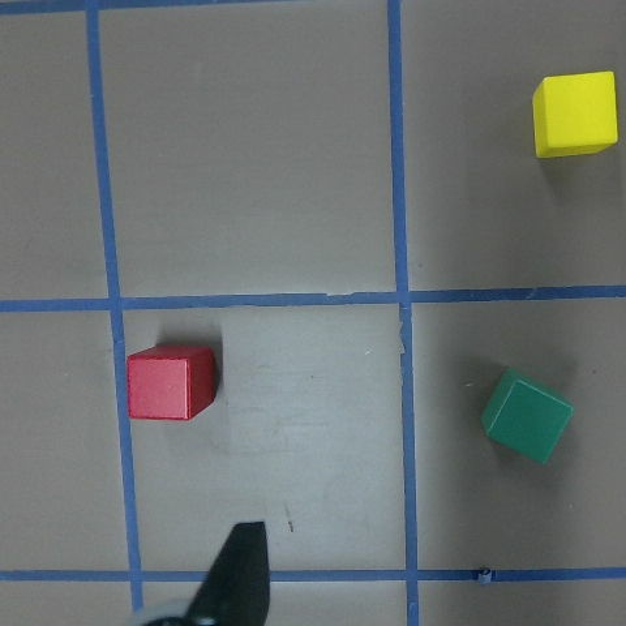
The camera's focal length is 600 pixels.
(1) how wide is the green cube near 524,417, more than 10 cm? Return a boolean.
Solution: false
